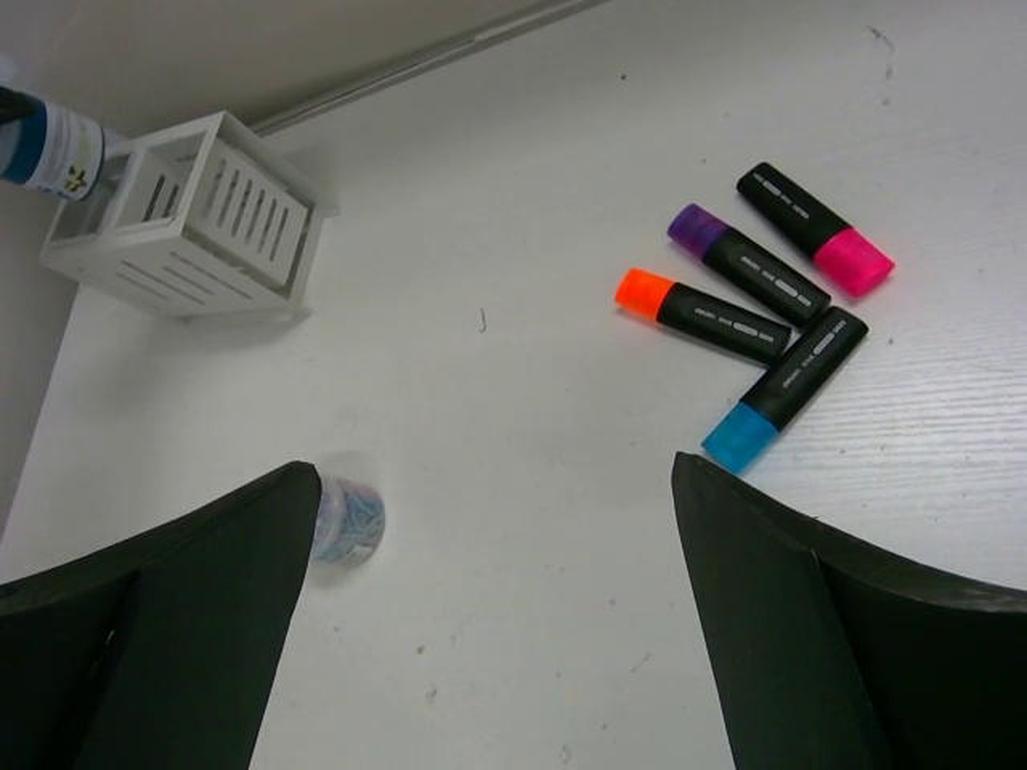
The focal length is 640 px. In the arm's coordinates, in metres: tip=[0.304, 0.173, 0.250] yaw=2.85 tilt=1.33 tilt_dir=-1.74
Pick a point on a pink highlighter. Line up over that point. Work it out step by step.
Pink highlighter: pixel (846, 257)
Going straight down, the gripper lands at: (704, 583)
Gap right in the picture ≈ 0.102 m
Gap up in the picture ≈ 0.159 m
Picture right, in the arm's axes = (cos(yaw), sin(yaw)) = (cos(2.85), sin(2.85)) = (-0.958, 0.287)
Picture up, in the arm's axes = (-sin(yaw), cos(yaw)) = (-0.287, -0.958)
Move = gap right * picture right + gap up * picture up = 0.102 * (-0.958, 0.287) + 0.159 * (-0.287, -0.958) = (-0.143, -0.123) m
Target = tip + move = (0.304, 0.173) + (-0.143, -0.123) = (0.161, 0.050) m
Distance to move = sqrt((-0.143)^2 + (-0.123)^2) = 0.189 m
Lined up to begin with (within 0.02 m)? 0.189 >= 0.02, so no
